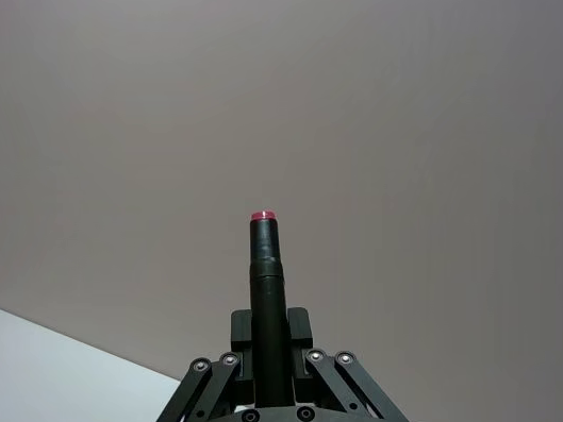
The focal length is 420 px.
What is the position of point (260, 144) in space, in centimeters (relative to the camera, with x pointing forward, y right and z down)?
(46.5, -2.4, -7.5)

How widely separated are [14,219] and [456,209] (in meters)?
0.730

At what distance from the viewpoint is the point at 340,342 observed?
0.448 metres

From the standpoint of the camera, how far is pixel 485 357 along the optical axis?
1.241 feet

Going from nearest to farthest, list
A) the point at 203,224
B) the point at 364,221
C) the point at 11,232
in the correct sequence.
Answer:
the point at 364,221
the point at 203,224
the point at 11,232

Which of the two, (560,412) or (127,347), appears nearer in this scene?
(560,412)

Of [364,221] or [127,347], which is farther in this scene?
[127,347]

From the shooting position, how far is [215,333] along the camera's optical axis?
53.1 cm

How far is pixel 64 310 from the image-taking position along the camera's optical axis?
68.5cm

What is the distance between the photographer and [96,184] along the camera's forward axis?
1.970 feet

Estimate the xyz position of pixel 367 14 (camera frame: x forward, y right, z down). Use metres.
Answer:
(0.389, 0.081, -0.184)

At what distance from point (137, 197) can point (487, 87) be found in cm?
43.2

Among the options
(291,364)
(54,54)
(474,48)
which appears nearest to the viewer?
(291,364)

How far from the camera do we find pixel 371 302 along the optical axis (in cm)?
42.4

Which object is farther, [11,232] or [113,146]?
[11,232]

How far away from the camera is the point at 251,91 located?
461mm

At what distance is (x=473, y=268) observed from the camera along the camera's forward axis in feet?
1.225

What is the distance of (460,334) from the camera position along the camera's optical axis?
1.268 ft

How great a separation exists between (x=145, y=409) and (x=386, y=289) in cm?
31.7

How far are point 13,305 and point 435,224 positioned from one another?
768mm

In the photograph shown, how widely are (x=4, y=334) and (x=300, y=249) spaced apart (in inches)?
20.02

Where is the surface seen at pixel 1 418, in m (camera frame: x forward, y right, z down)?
(0.457, -0.313, 0.233)

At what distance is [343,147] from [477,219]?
13.8 centimetres
